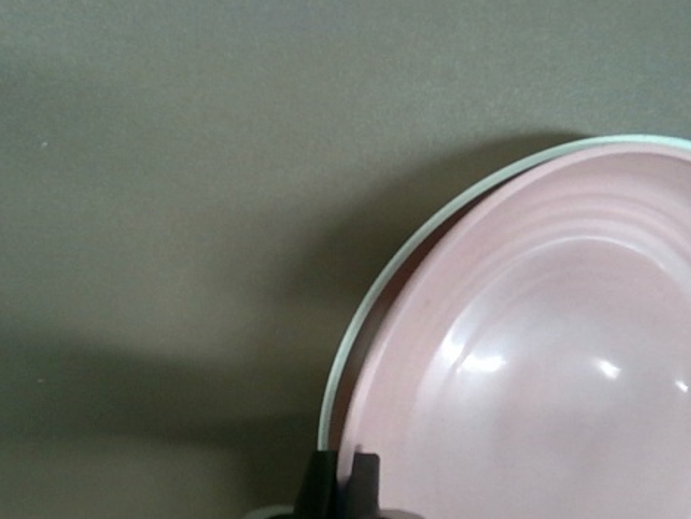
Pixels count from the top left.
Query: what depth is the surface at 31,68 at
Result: 6.4 inches.
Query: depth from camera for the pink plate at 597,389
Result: 7.3 inches.
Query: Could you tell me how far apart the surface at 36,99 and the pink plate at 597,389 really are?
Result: 7.6 inches.
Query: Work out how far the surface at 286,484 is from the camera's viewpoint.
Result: 7.9 inches.
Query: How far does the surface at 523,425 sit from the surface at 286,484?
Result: 3.4 inches.
